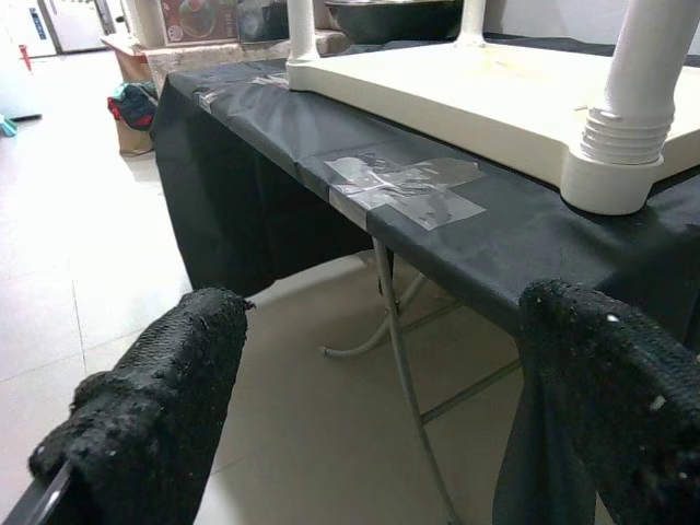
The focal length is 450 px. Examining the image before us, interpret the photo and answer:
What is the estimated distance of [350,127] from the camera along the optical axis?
0.493m

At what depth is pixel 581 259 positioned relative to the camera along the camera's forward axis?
0.828 ft

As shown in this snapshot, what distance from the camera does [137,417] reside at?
5.9 cm

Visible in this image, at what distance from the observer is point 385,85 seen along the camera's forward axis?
505 mm

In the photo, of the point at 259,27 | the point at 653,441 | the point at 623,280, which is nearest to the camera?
the point at 653,441

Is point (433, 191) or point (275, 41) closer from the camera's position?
point (433, 191)

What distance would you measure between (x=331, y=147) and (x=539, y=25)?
868 millimetres

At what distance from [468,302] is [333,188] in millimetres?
160

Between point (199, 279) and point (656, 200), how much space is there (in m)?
0.895

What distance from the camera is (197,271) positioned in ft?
3.247

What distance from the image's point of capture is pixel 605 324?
7.5 centimetres

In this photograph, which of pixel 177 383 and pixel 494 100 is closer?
pixel 177 383

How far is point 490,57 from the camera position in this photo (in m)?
0.659

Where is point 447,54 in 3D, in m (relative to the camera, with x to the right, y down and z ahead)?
(0.142, -0.330, 0.692)

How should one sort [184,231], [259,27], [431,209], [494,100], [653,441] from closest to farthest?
[653,441]
[431,209]
[494,100]
[184,231]
[259,27]

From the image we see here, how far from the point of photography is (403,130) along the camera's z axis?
1.575 ft

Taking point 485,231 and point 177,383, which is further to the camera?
point 485,231

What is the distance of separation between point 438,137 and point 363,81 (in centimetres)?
14.6

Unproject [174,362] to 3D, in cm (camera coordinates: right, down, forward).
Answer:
(-2.8, 1.5, 6.8)

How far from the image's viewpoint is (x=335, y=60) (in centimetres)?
65.6

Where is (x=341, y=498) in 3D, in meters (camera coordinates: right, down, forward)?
(-0.028, 0.425, 0.811)

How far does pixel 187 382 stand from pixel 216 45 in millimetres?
1231

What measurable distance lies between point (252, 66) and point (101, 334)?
0.818 meters
